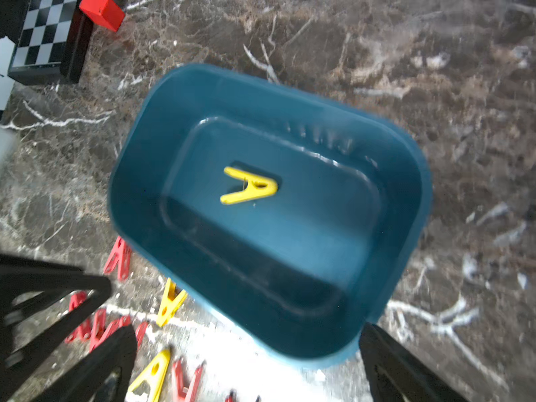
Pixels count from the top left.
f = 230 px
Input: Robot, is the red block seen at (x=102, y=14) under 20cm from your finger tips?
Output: No
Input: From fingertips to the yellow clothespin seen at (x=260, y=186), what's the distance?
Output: 15.2cm
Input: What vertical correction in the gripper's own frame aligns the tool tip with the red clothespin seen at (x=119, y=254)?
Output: 8.2cm down
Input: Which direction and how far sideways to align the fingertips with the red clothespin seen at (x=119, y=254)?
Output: 15.2cm left
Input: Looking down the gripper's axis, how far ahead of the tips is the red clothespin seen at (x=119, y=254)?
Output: 15.5cm
